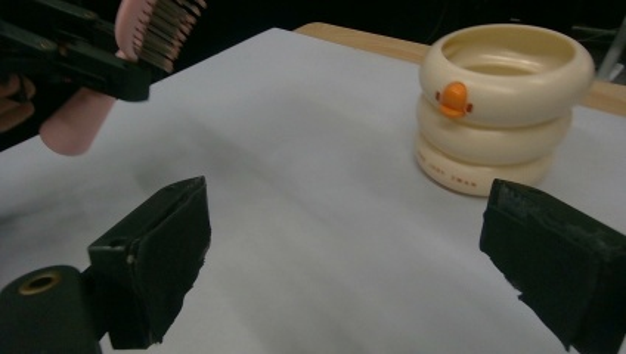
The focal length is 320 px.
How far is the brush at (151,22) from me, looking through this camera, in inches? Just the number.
6.4
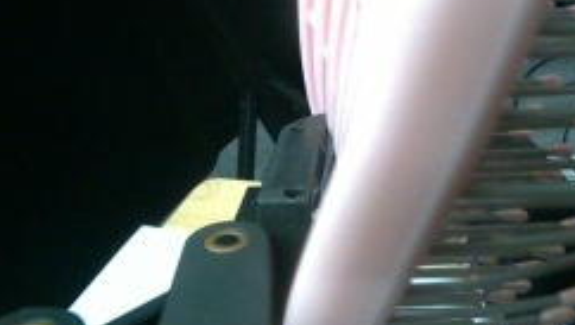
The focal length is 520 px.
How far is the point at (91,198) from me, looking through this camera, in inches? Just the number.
48.9
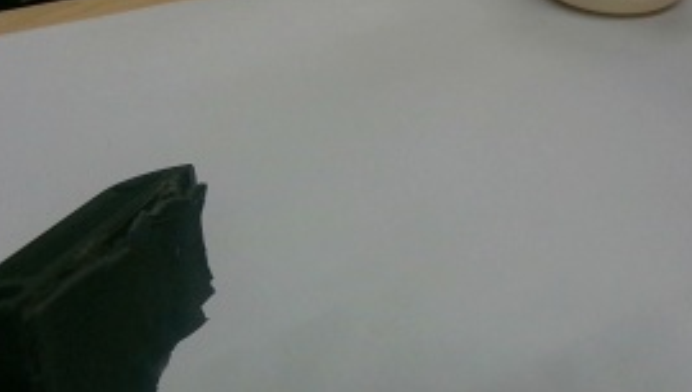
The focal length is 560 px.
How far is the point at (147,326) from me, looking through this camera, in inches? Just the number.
3.0
